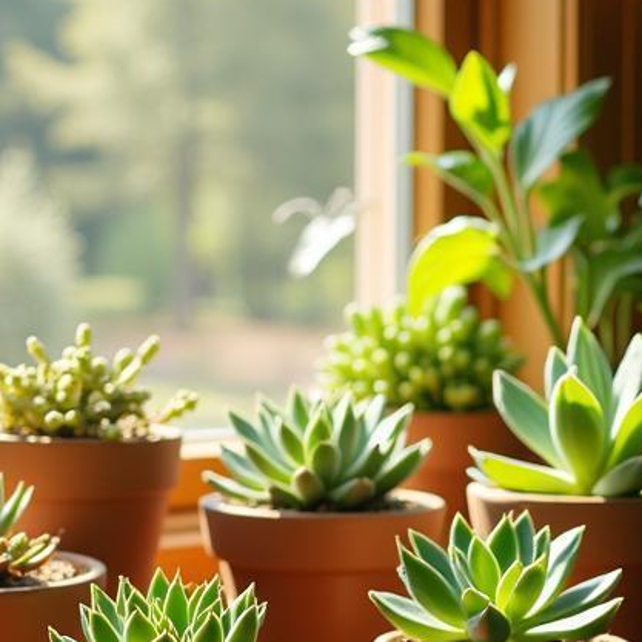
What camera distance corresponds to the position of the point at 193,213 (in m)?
7.39

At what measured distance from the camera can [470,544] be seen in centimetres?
113

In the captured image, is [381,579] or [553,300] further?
[553,300]

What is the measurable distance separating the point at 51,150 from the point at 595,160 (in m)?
5.95

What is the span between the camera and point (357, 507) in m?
1.34

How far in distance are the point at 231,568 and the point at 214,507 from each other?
0.16 ft

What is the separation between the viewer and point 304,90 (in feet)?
25.2

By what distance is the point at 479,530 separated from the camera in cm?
136

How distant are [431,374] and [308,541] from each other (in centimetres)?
37

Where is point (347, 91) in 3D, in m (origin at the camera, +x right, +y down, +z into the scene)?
(0.04, -0.32, 2.49)

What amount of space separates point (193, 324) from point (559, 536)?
17.2ft

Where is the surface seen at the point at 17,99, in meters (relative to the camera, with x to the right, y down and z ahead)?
(-1.27, -0.93, 7.40)

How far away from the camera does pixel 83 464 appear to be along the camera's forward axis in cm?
130

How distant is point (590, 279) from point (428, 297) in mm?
152

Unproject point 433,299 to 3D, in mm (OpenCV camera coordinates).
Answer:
(107, -21, 1711)

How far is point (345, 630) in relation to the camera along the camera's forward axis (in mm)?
1311

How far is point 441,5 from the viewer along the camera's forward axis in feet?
6.07

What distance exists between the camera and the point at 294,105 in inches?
300

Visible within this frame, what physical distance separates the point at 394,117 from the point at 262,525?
70 cm
